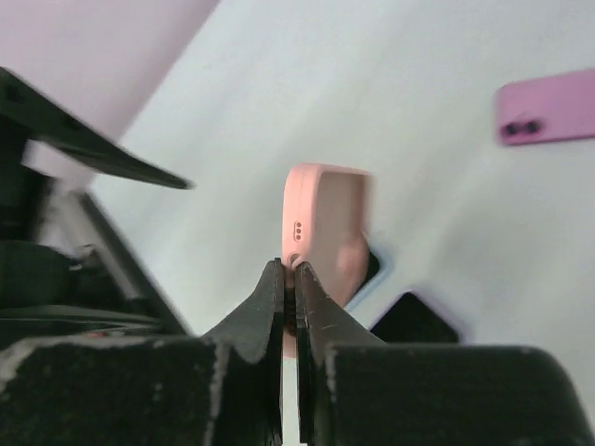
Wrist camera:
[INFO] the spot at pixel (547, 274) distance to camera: 13.0 in
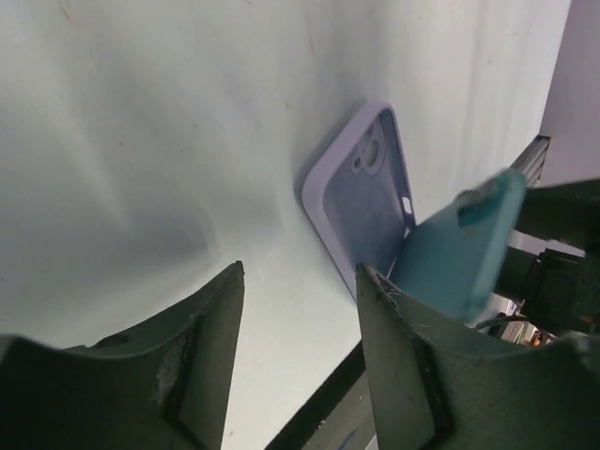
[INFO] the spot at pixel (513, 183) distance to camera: 5.8 in
